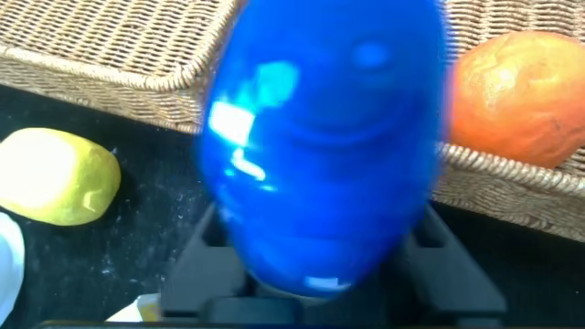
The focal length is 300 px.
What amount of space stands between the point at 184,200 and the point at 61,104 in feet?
0.510

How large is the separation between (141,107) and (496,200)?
235mm

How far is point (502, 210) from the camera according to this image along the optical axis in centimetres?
17.0

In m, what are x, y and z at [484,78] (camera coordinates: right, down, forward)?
(0.089, -0.041, 0.136)

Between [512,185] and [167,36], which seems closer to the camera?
[512,185]

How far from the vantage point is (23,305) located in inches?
7.96

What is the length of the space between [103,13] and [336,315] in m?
0.327

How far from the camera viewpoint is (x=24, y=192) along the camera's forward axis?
17.7 centimetres

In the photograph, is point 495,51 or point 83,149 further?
point 83,149

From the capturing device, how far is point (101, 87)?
7.88 inches

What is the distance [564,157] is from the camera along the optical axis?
136mm

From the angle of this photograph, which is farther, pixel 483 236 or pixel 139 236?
pixel 139 236

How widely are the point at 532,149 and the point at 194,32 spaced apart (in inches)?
9.97

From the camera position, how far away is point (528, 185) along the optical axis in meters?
0.128

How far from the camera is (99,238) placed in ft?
0.695

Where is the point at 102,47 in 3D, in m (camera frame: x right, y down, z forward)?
(-0.169, -0.108, 0.264)

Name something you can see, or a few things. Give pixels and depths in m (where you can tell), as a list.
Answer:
- lemon (56,175): 0.176 m
- orange (516,96): 0.127 m
- blue cap (330,137)

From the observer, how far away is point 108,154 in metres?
0.201
